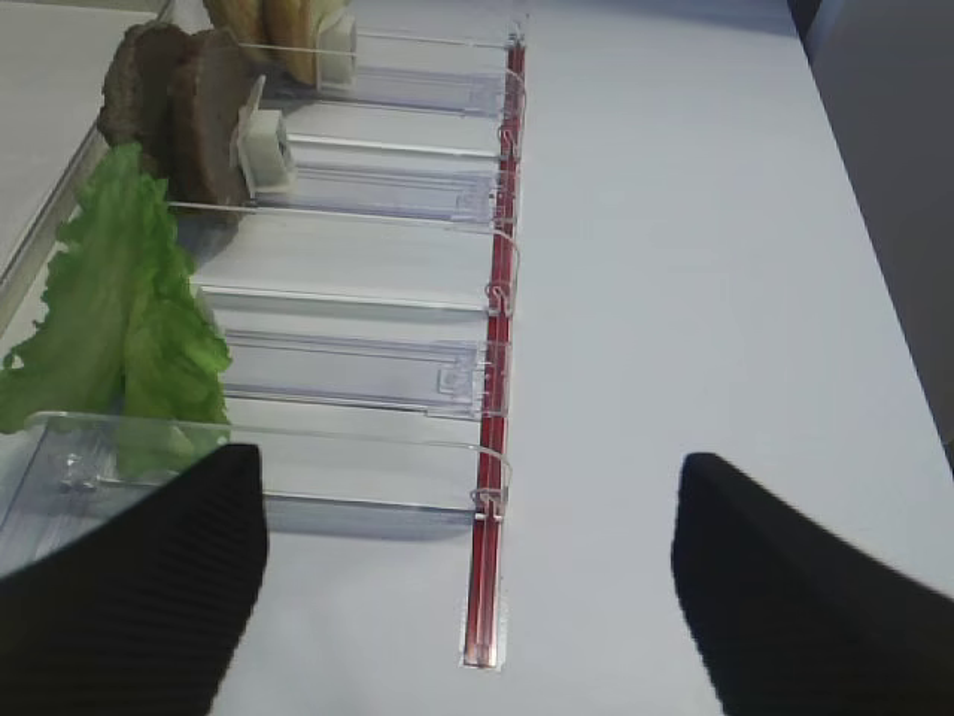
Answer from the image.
Distance from the claw tips to the lettuce at x=127, y=321 is estimated at 20.4cm.
